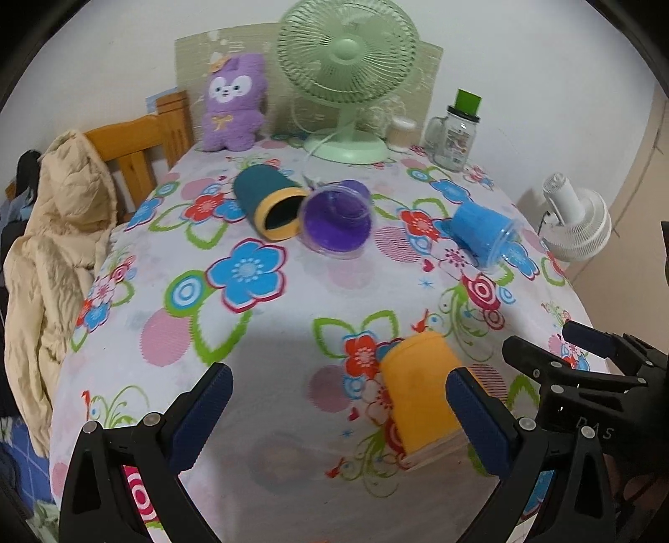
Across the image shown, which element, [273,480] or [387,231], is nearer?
[273,480]

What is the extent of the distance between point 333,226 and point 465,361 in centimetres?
20.4

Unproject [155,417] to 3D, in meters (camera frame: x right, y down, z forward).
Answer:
(-0.062, 0.043, 0.064)

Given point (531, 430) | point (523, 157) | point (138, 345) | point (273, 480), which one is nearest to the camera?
point (531, 430)

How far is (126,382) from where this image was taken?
159 mm

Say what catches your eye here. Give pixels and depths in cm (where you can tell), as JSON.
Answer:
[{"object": "green desk fan", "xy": [347, 79], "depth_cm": 28.0}, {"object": "orange cup", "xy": [422, 393], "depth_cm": 14.2}, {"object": "beige jacket", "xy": [54, 234]}, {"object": "purple plush toy", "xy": [234, 109], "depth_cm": 37.2}, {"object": "green lid", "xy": [468, 102], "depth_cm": 35.8}]

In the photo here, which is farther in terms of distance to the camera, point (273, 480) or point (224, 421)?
point (224, 421)

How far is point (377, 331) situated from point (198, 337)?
6.21 inches

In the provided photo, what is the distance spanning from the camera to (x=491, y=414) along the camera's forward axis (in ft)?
0.231

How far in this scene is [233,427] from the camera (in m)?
0.159

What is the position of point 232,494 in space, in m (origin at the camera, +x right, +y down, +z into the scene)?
(-0.073, 0.142, 0.127)

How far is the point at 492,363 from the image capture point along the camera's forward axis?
0.690 ft

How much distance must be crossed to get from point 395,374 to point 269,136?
56.2cm

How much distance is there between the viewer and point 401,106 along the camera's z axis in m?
0.478

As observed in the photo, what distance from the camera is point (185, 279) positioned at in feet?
0.771

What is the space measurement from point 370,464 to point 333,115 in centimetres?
63.1

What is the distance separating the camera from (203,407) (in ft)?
0.266

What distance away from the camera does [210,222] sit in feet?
0.961
